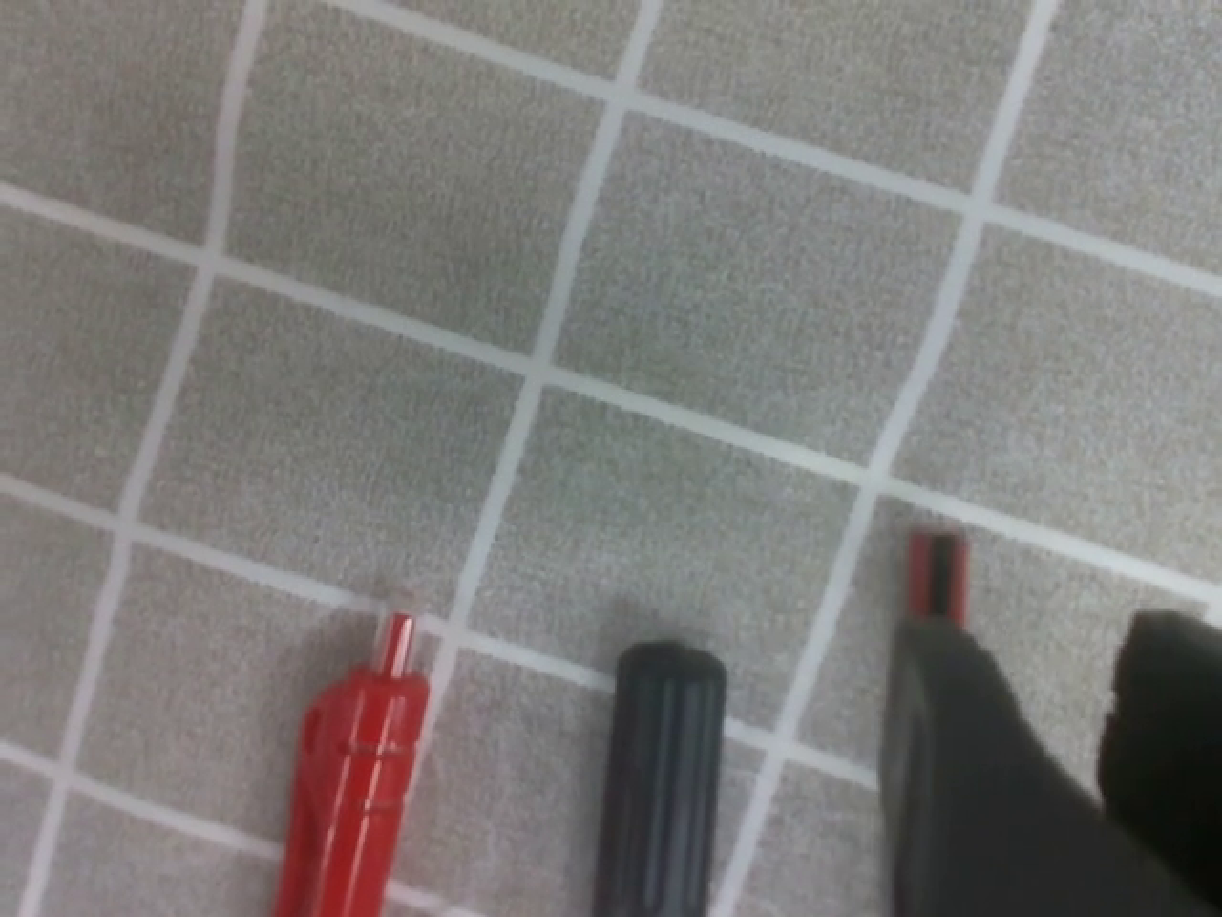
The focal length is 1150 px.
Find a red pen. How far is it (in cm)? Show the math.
Pixel: (363, 725)
Opposite edges: (299, 756), (409, 779)
Size in the image = √((409 - 299)² + (779 - 756)²) = 112 px
Real size ≈ 1.6 cm
Depth = focal length · real size / size in the image = 1150 · 1.6 / 112 = 16.4 cm
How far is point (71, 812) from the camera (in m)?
0.176
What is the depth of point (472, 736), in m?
0.169
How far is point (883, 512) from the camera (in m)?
0.160
